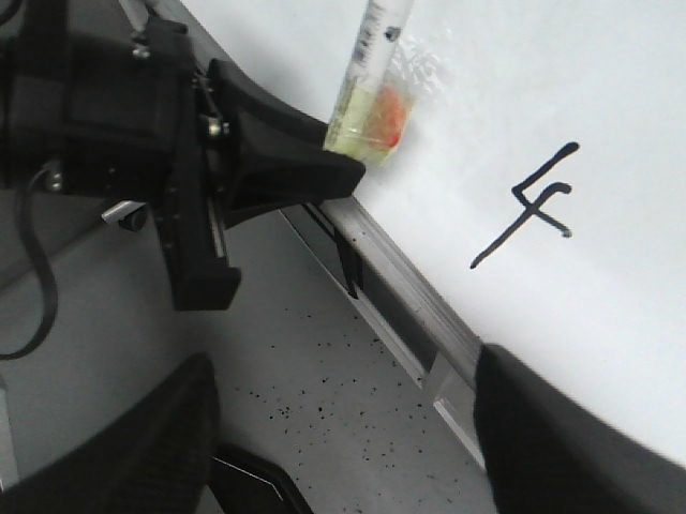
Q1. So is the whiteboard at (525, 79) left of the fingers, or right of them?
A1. right

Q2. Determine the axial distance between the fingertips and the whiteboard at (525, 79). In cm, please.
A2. 14.5 centimeters

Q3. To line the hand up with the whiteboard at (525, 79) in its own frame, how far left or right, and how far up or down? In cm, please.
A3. right 8.0 centimeters / up 5.8 centimeters

